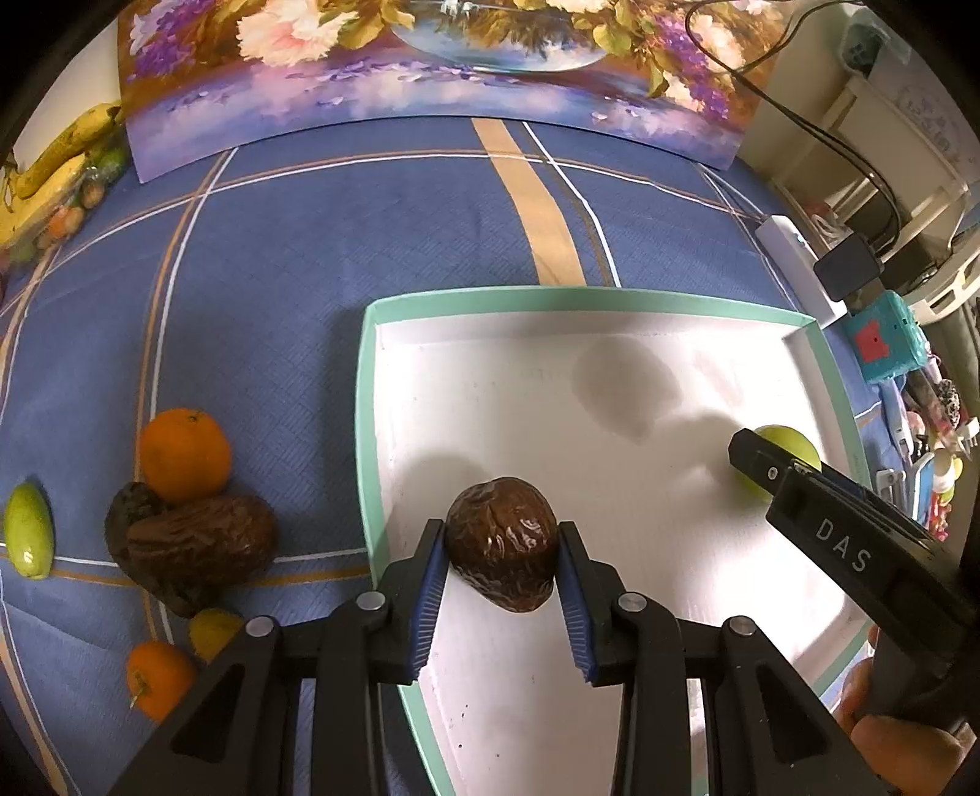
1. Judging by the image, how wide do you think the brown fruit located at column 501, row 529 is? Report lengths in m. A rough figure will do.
0.03
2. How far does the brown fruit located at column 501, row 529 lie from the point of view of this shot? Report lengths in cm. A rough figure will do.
10
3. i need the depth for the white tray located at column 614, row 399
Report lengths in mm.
157
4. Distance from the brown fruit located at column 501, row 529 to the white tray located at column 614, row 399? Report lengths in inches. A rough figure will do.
3
